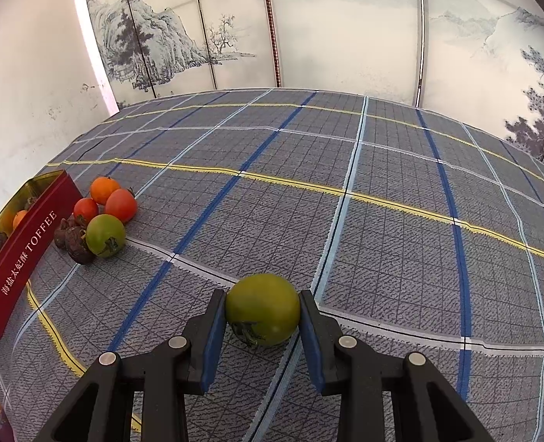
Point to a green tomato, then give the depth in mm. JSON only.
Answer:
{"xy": [262, 309], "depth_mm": 99}

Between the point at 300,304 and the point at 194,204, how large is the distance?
0.14 m

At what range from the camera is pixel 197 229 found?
0.603ft

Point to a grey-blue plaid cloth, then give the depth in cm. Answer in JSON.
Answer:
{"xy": [380, 204], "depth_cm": 18.6}

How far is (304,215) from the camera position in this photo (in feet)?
0.61

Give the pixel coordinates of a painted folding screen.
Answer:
(341, 30)

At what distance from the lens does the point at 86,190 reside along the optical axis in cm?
26.4

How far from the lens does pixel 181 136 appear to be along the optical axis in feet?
1.08

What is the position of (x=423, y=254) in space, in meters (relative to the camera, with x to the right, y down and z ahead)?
(0.110, 0.022, 0.147)

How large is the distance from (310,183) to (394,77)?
67.3cm

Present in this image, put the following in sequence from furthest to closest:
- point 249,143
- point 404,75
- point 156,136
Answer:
point 404,75
point 156,136
point 249,143

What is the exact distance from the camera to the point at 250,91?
0.48 meters

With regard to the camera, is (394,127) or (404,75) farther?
(404,75)

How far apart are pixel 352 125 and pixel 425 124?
0.14 metres

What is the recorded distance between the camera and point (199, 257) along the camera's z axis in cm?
16.4

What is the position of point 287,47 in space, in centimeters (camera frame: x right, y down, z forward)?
(5.9, -59.9, 66.5)

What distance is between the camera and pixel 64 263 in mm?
170

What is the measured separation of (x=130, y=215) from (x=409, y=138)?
34.5cm

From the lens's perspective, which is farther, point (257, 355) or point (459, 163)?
point (459, 163)

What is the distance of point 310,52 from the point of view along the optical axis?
0.65m
